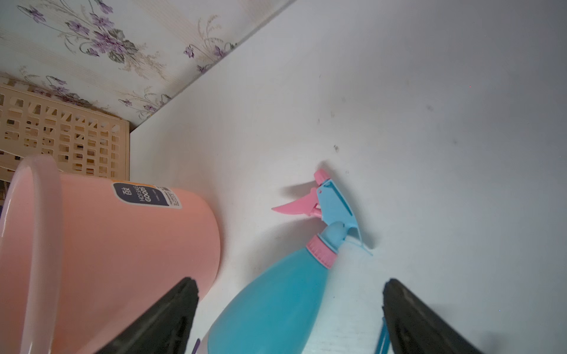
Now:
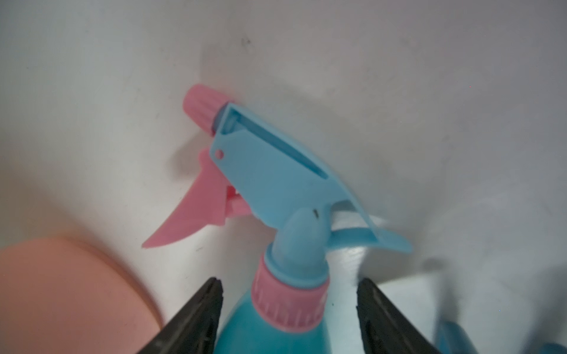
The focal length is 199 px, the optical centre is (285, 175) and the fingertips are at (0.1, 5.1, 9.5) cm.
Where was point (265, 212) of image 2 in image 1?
[327, 217]
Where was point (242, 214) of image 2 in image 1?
[317, 215]
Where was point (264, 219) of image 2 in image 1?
[324, 220]
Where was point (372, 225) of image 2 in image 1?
[362, 243]
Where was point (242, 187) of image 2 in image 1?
[322, 206]
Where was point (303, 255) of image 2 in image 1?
[333, 239]
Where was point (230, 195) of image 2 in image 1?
[314, 207]
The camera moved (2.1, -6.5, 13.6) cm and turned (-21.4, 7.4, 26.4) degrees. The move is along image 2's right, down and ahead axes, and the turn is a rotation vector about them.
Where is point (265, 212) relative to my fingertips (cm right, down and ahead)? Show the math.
Match in image 1: (327, 217)
Lens distortion: small
Without the rotation = (327, 217) rotated by (21.4, -7.4, -26.4) degrees = (299, 127)
Parallax in y = 127 - 212 = -85 px
Pixels from centre = 127 - 175 = -48 px
Depth = (focal length * move down - pixels from centre * move ahead) / parallax = (199 * (-6.5) - (-48) * 13.6) / (-85) = (-1293.5 - (-652.8)) / (-85) = -640.7 / (-85) = 7.5 cm
Right of the camera = (x - centre x) * depth / focal length = (265 - 285) * 7.5 / 199 = -0.8 cm
Down from the camera = (y - centre y) * depth / focal length = (212 - 175) * 7.5 / 199 = 1.4 cm
From the fingertips = (right, down, depth) - fingertips = (-0.8, 1.4, 7.5) - (0.1, 5.1, 9.5) = (-0.9, -3.7, -2.0) cm
Is that point where the fingertips would close? no
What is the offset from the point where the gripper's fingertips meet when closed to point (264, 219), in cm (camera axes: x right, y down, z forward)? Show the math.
Match in image 1: (324, 220)
Lens distortion: small
Without the rotation = (324, 220) rotated by (21.4, -7.4, -26.4) degrees = (297, 131)
Parallax in y = 131 - 219 = -88 px
Pixels from centre = 131 - 175 = -44 px
Depth = (focal length * move down - pixels from centre * move ahead) / parallax = (199 * (-6.5) - (-44) * 13.6) / (-88) = (-1293.5 - (-598.4)) / (-88) = -695.1 / (-88) = 7.9 cm
Right of the camera = (x - centre x) * depth / focal length = (264 - 285) * 7.9 / 199 = -0.8 cm
Down from the camera = (y - centre y) * depth / focal length = (219 - 175) * 7.9 / 199 = 1.7 cm
From the fingertips = (right, down, depth) - fingertips = (-0.8, 1.7, 7.9) - (0.1, 5.1, 9.5) = (-0.9, -3.4, -1.6) cm
Is that point where the fingertips would close? no
